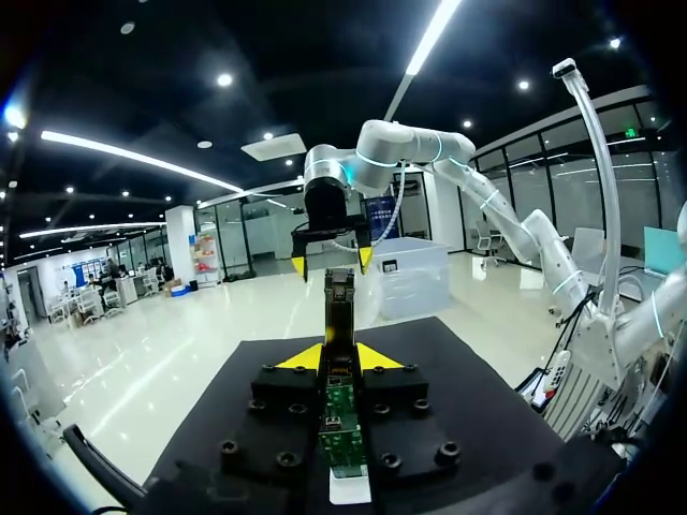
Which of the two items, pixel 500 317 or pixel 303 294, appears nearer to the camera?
pixel 500 317

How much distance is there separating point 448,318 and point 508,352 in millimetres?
886

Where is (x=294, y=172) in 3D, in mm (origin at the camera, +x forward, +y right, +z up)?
(5090, -1240, 2159)

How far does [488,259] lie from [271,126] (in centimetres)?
490.5

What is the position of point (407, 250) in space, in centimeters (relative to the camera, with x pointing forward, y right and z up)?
(253.3, 70.6, 12.3)

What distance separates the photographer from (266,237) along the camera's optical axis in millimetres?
5534

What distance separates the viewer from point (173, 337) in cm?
234.3

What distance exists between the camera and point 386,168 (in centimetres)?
46.3

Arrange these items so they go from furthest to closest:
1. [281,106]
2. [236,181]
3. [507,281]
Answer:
[236,181] → [507,281] → [281,106]

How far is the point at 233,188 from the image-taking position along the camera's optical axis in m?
4.994

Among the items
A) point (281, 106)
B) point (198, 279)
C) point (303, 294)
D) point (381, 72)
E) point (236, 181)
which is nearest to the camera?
point (381, 72)

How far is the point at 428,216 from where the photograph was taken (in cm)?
539.2

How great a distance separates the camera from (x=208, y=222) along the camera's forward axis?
17.877 ft

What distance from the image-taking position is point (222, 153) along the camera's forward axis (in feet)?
10.570

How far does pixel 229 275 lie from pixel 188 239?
1.649 m

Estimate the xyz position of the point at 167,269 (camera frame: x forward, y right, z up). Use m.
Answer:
(5.010, -5.096, -0.247)

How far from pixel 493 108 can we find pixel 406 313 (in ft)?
11.200

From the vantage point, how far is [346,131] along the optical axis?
11.031ft

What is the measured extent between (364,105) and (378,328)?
3.019m

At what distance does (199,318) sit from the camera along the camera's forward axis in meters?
3.053

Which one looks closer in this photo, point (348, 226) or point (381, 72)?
point (348, 226)

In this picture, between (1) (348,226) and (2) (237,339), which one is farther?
(2) (237,339)

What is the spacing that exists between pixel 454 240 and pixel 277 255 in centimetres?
447.2
